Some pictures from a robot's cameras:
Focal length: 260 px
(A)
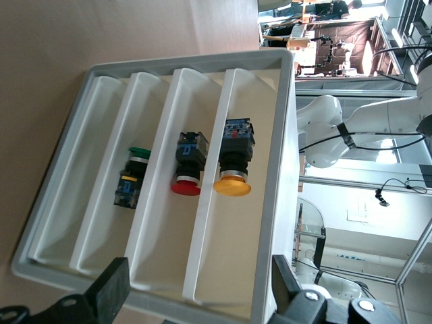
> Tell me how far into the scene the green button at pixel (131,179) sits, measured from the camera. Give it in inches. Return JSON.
{"estimate_in": 12.7}
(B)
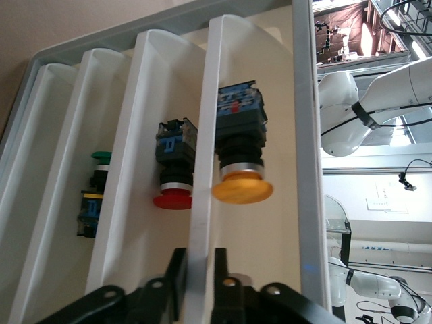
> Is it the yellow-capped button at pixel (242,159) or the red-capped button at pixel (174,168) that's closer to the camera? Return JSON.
{"estimate": "yellow-capped button"}
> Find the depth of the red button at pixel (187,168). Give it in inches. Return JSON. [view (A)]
{"estimate_in": 12.5}
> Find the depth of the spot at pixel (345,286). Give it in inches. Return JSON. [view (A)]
{"estimate_in": 56.0}
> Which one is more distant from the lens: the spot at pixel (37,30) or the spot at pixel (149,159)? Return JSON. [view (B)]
{"estimate": "spot at pixel (37,30)"}
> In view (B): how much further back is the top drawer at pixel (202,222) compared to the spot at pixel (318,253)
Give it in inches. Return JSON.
{"estimate_in": 1.2}
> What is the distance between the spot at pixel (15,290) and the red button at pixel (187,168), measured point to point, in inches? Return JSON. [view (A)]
{"estimate_in": 9.8}
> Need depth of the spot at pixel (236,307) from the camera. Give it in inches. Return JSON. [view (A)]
{"estimate_in": 8.8}
